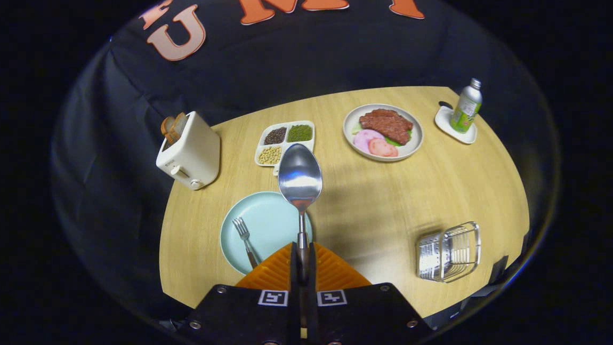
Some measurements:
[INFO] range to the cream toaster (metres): 0.376
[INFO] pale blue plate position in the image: x=267, y=217
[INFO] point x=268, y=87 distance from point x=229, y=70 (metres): 0.183
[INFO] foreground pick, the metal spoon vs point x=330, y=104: metal spoon
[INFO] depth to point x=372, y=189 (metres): 0.347
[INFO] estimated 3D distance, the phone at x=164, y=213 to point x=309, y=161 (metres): no phone visible
